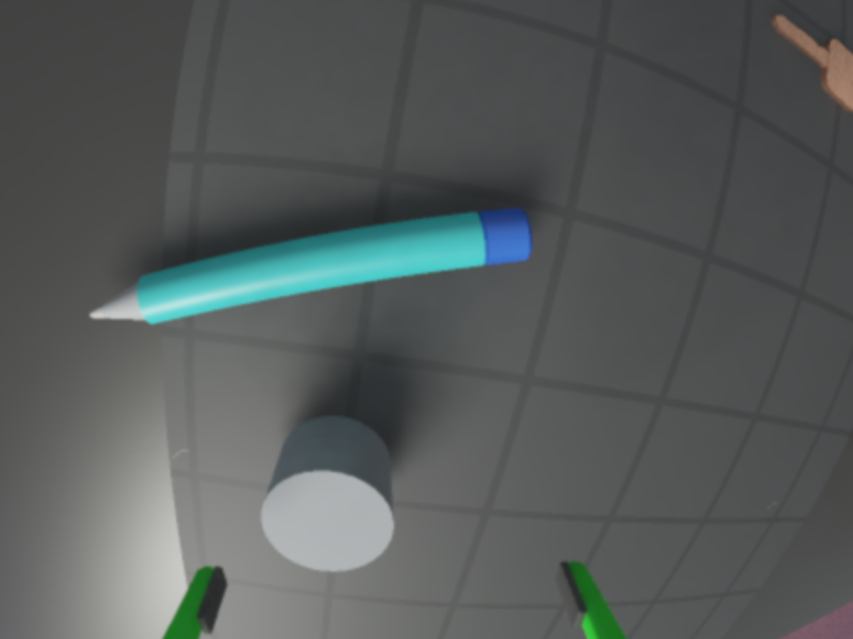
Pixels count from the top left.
To line the gripper up with the marker near <327, 263>, it needs to move 1.5 cm left.
Getting the fingertips onto the cylinder near <330, 495> requires moving 1.5 cm left, 1.5 cm up and 1.6 cm forward.
With respect to the fingers, the key near <829, 66> is located on the right.
